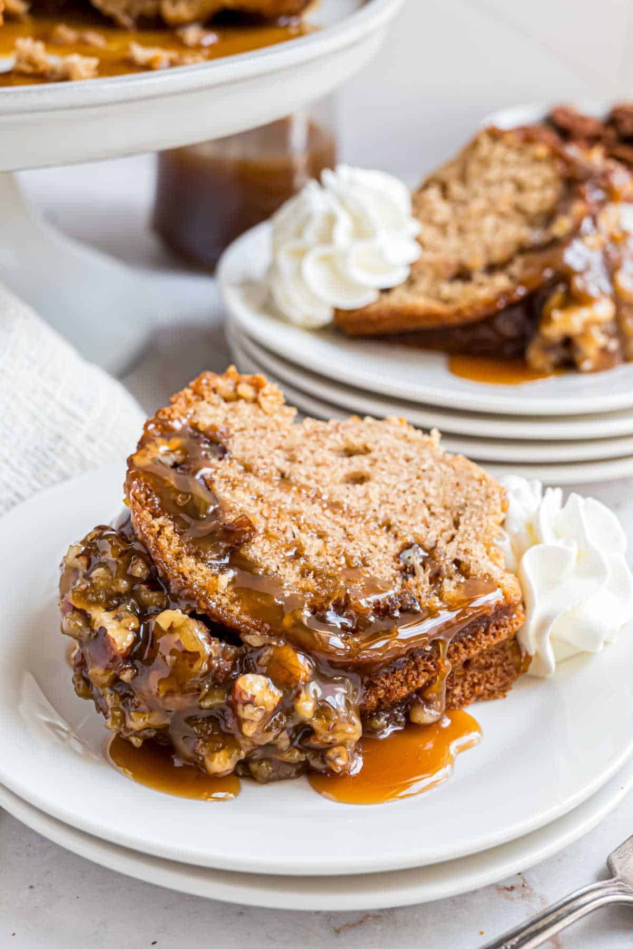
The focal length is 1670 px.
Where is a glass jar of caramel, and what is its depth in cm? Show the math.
Position in the image: (238, 180)
Edge pixels: (156, 232), (333, 123)
Size in the image = √((333 − 156)² + (232 − 123)²) = 208 px
True size ≈ 9.6 cm
Depth = focal length × true size ÷ size in the image = 1670 × 9.6 ÷ 208 = 77.1 cm
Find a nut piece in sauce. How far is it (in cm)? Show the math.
Position in the image: (255, 701)
Edge pixels: (249, 737), (258, 676)
Size in the image = √((258 − 249)² + (737 − 676)²) = 62 px
True size ≈ 1.5 cm
Depth = focal length × true size ÷ size in the image = 1670 × 1.5 ÷ 62 = 40.4 cm
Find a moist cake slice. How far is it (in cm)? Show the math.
Position in the image: (288, 583)
Edge pixels: (61, 599), (512, 576)
Size in the image = √((512 − 61)² + (599 − 576)²) = 452 px
True size ≈ 12.0 cm
Depth = focal length × true size ÷ size in the image = 1670 × 12.0 ÷ 452 = 44.3 cm
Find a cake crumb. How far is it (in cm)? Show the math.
Position in the image: (48, 66)
Edge pixels: (15, 54), (97, 73)
Size in the image = √((97 − 15)² + (73 − 54)²) = 84 px
True size ≈ 2.6 cm
Depth = focal length × true size ÷ size in the image = 1670 × 2.6 ÷ 84 = 51.7 cm
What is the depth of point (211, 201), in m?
0.777
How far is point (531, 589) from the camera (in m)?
0.463
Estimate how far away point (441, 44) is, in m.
0.994
